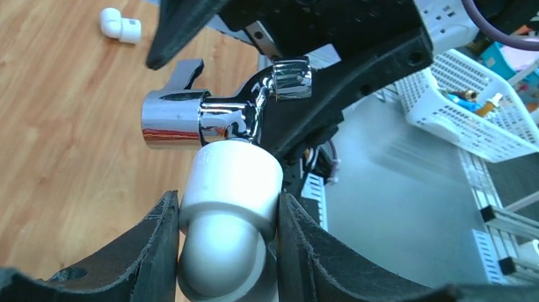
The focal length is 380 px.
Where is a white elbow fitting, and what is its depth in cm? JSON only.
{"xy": [120, 28], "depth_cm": 59.2}
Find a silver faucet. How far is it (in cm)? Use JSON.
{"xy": [191, 118], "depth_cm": 17.5}
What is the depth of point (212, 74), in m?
0.664
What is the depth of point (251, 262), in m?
0.127
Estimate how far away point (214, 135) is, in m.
0.173
